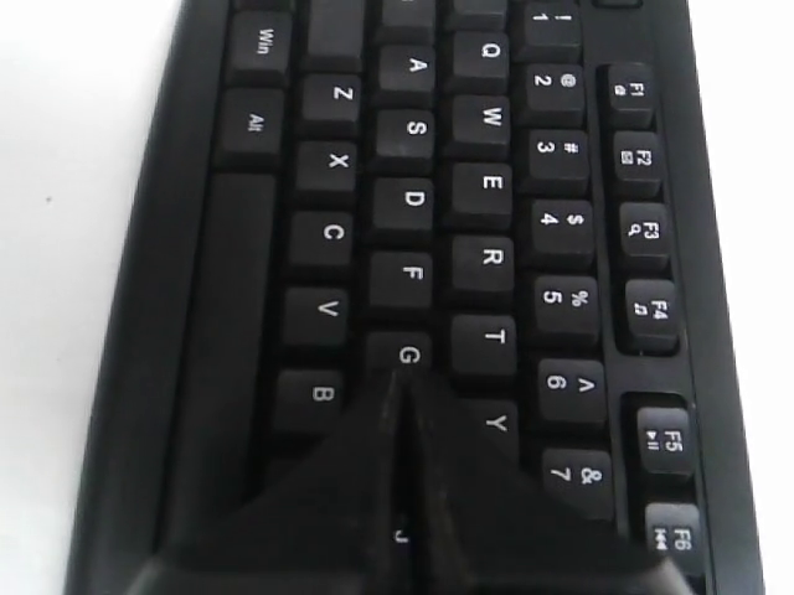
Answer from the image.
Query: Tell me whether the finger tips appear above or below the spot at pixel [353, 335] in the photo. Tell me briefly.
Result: In the photo, the finger tips are below the spot at pixel [353, 335].
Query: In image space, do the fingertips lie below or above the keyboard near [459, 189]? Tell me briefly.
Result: In the camera image, the fingertips are below the keyboard near [459, 189].
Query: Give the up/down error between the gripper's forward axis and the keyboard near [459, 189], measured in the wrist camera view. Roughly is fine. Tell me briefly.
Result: Estimate: 4 cm up.
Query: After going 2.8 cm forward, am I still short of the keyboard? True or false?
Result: True
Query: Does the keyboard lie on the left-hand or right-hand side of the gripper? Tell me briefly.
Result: Right, judging by the image.
